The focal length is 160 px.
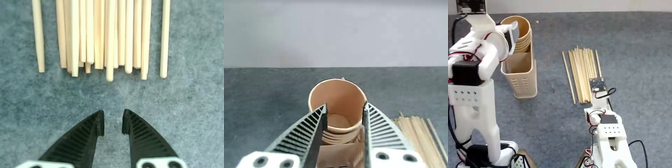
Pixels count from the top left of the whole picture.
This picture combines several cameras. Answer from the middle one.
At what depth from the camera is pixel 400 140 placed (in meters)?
0.087

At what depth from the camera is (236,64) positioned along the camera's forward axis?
0.492 metres

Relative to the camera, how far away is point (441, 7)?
38.6cm

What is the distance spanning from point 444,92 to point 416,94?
0.275 ft

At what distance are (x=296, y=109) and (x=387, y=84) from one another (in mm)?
271

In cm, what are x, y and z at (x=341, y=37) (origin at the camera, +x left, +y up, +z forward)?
(-1.7, 13.0, 43.9)

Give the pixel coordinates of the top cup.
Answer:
(337, 101)

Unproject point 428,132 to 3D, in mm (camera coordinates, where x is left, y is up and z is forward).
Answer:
(-222, -115, 381)

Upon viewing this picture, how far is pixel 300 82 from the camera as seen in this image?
1.536 feet

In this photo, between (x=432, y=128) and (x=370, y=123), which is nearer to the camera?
(x=370, y=123)

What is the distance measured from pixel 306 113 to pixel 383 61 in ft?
0.968

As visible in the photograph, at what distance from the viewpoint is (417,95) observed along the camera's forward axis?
0.450 m

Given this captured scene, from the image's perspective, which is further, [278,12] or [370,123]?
[278,12]

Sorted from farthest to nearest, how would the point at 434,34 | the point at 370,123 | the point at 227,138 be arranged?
1. the point at 434,34
2. the point at 227,138
3. the point at 370,123

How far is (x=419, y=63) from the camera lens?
524mm

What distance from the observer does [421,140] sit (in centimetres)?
36.7

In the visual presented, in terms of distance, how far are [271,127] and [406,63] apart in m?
0.446

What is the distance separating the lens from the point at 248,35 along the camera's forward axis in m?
0.418
